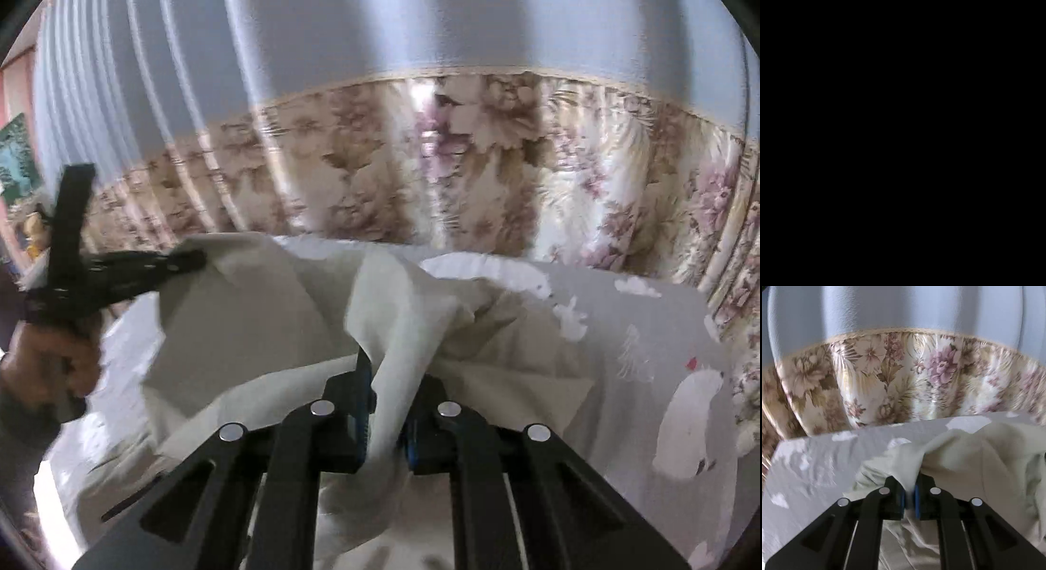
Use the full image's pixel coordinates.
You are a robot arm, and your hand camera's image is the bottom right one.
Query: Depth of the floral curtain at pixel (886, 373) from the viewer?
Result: Around 349 millimeters.
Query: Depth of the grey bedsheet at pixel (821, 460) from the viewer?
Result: Around 289 millimeters.
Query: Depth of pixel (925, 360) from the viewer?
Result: Around 354 millimeters.
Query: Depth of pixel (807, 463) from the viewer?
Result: Around 280 millimeters.
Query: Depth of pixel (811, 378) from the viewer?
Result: Around 306 millimeters.
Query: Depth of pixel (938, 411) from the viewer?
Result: Around 446 millimeters.
